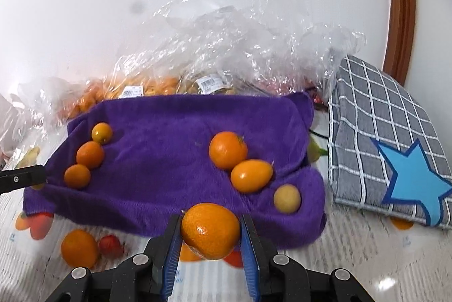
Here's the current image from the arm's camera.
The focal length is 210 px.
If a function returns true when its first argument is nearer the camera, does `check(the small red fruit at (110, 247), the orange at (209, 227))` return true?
no
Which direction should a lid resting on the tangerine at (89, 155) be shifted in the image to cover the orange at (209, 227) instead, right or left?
right
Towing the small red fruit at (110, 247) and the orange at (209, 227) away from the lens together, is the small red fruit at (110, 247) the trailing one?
no
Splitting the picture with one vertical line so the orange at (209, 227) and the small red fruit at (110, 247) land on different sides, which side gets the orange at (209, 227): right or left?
right
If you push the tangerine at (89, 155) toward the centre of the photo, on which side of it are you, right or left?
left
